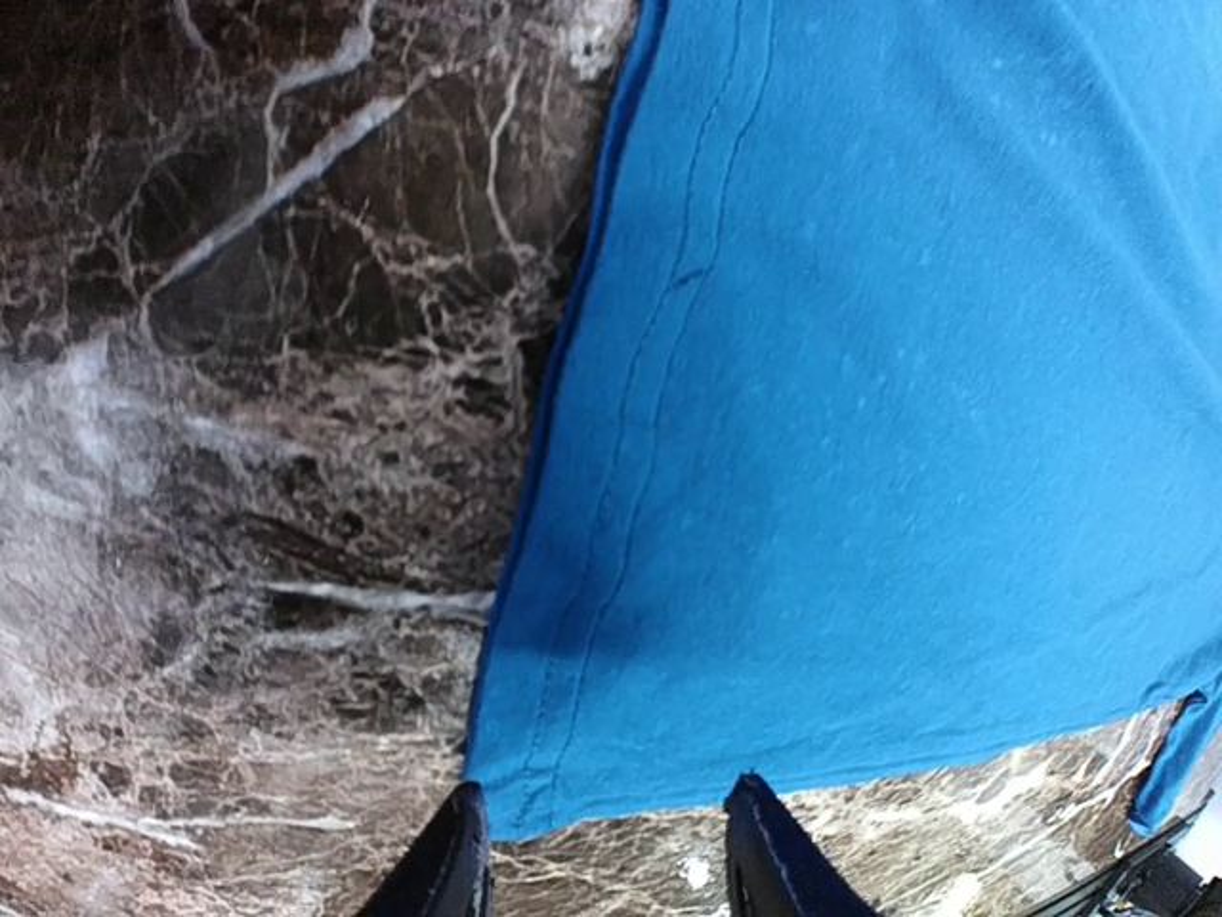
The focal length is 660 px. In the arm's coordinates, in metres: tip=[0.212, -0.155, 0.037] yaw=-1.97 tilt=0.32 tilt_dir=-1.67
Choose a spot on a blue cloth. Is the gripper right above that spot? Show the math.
Blue cloth: pixel (871, 507)
Spot straight below the gripper: (566, 709)
Error right in the image ≈ 0.064 m
Error up in the image ≈ 0.033 m
Image right, in the arm's axes = (cos(yaw), sin(yaw)) = (cos(-1.97), sin(-1.97)) = (-0.389, -0.921)
Image up, in the arm's axes = (-sin(yaw), cos(yaw)) = (0.921, -0.389)
Move = error right × image right + error up × image up = 0.064 × (-0.389, -0.921) + 0.033 × (0.921, -0.389) = (0.005, -0.072) m
Target = tip + move = (0.212, -0.155) + (0.005, -0.072) = (0.217, -0.227) m
Distance to move = √(0.005² + (-0.072)²) = 0.072 m
Lined up (within 0.02 m)? 0.072 ≥ 0.02, so no
